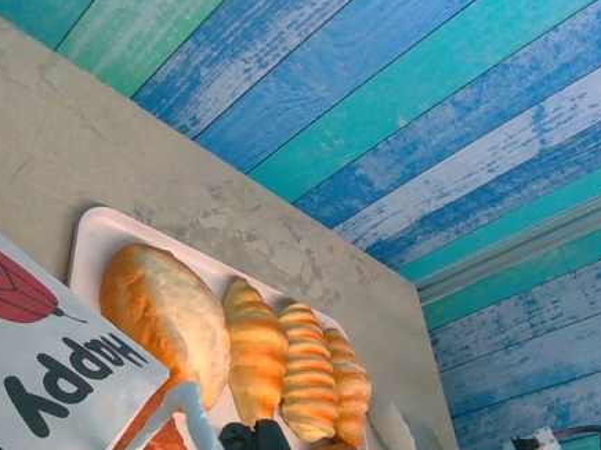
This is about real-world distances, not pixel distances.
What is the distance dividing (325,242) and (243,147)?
0.190 metres

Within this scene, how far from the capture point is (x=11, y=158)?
0.422 meters

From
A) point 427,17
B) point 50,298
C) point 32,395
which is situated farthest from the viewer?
point 427,17

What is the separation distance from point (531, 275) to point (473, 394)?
21.9 cm

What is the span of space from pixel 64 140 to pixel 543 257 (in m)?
0.774

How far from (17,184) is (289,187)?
1.355 ft

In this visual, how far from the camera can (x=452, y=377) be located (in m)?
0.935

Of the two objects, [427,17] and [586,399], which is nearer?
[427,17]

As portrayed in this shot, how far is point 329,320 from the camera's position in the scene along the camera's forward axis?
2.202ft

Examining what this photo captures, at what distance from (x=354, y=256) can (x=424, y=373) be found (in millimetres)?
213

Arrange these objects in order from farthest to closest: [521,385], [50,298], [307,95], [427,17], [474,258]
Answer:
1. [474,258]
2. [521,385]
3. [307,95]
4. [427,17]
5. [50,298]

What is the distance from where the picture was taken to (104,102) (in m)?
0.549

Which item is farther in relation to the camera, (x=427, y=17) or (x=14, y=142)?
(x=427, y=17)

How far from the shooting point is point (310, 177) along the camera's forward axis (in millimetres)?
762

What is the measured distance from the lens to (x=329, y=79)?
64.2 centimetres

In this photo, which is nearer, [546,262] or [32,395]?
[32,395]

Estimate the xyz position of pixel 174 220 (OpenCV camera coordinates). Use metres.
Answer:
(-0.130, -0.005, 0.549)

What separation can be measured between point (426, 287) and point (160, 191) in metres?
0.615

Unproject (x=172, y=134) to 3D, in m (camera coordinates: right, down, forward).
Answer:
(-0.148, -0.104, 0.618)

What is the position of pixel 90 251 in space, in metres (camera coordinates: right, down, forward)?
(-0.175, 0.022, 0.434)

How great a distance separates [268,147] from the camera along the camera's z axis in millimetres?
705

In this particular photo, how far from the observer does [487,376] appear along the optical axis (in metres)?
0.898

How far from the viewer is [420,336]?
898mm
